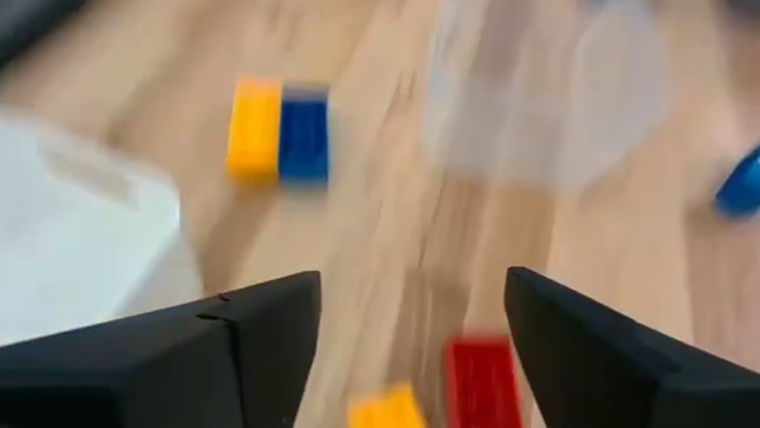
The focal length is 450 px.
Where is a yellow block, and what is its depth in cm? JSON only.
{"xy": [254, 124], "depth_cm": 29.6}
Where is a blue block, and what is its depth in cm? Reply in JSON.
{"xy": [304, 147], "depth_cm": 28.8}
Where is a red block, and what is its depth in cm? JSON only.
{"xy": [482, 384], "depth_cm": 22.8}
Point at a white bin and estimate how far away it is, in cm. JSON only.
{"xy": [58, 254], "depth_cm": 25.5}
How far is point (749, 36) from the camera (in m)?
0.43
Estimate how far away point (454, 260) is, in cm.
27.8
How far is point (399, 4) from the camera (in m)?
0.41
